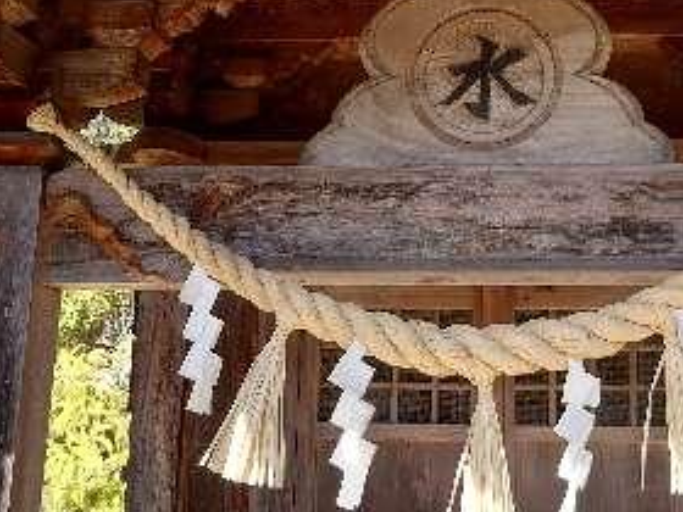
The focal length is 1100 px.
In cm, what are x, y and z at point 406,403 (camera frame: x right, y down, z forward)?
(26, 58, 434)

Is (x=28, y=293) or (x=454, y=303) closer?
(x=28, y=293)

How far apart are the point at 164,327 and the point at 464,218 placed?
1.86 meters

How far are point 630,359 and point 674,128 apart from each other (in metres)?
0.94

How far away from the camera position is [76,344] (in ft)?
38.8

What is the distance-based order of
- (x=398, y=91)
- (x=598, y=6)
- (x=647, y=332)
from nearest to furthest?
(x=647, y=332) < (x=398, y=91) < (x=598, y=6)

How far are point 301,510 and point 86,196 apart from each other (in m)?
1.71

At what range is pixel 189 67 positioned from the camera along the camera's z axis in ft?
14.3

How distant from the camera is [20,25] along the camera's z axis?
3.04 meters

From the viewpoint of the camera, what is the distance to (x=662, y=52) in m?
4.24

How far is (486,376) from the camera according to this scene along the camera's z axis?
266 cm

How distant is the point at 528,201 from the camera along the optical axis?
288 cm

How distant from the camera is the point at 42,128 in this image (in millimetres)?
2959

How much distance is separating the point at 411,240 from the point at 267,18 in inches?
64.2

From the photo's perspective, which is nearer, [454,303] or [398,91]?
[398,91]

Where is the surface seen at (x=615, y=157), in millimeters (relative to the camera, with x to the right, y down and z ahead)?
(754, -271, 2970)

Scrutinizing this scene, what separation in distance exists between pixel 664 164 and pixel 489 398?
80cm

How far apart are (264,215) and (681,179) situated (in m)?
1.12

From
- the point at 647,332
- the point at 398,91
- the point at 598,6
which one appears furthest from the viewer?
the point at 598,6

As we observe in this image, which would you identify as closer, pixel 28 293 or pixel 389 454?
pixel 28 293

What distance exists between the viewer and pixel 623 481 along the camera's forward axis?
162 inches

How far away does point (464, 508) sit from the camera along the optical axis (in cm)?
273

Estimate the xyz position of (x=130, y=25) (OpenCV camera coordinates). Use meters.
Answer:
(-0.58, -0.63, 3.08)
